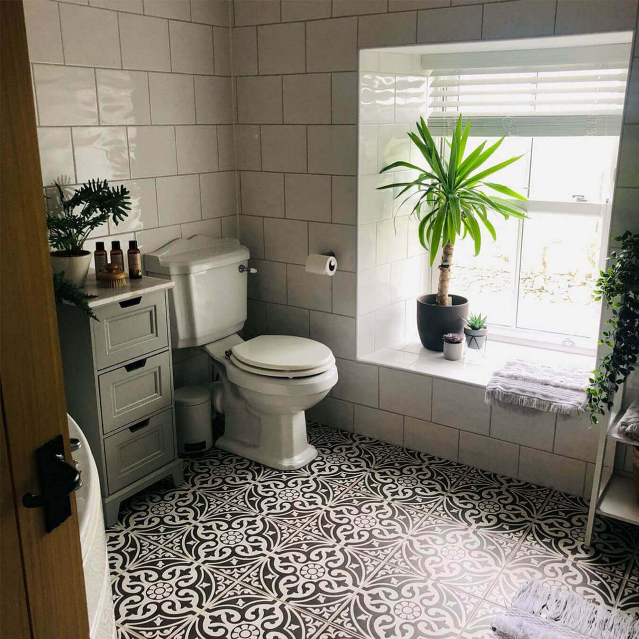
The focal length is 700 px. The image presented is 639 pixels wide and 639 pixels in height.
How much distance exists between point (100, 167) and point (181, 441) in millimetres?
1241

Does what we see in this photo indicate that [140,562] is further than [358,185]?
No

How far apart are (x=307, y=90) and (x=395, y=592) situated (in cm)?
212

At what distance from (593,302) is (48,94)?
249 cm

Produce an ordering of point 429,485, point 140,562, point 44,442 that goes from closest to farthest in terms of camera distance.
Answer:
point 44,442 < point 140,562 < point 429,485

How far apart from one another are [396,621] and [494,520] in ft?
2.29

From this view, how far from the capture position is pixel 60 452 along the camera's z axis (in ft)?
3.42

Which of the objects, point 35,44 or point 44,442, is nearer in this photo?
point 44,442

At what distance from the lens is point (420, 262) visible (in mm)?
3650

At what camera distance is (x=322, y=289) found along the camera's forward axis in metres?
3.30

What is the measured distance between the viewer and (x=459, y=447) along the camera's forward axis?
10.00ft

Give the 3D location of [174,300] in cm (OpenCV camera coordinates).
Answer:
(-61, -8, 293)

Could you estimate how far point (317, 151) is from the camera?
10.4ft

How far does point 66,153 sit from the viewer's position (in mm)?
2662

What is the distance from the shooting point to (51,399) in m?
1.02

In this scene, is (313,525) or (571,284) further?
(571,284)

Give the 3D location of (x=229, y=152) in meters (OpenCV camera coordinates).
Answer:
(-0.44, -0.82, 3.41)

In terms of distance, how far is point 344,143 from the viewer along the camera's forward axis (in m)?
3.07

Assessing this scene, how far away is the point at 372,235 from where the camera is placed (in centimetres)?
323

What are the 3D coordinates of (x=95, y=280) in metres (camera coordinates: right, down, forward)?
(-0.85, -0.15, 2.65)

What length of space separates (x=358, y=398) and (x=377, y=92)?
1401 mm

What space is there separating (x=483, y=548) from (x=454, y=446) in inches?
25.1

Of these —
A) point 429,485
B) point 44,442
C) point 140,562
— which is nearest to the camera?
point 44,442
